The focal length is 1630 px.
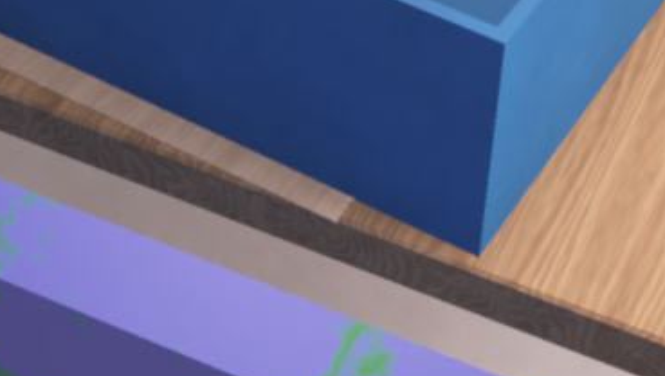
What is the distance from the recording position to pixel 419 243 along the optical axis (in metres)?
0.68

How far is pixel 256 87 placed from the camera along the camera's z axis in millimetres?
679

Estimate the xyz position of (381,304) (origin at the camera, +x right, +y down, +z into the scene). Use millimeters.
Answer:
(47, 112, 1567)

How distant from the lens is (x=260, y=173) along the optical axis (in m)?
0.70

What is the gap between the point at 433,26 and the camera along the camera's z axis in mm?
597

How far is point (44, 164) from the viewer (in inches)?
66.35

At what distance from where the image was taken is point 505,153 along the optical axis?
64.3cm

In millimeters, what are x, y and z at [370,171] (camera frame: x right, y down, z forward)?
(16, -7, 674)

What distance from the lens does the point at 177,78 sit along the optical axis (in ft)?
2.31

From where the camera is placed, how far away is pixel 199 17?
0.67 m

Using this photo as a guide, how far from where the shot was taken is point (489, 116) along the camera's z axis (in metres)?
0.61
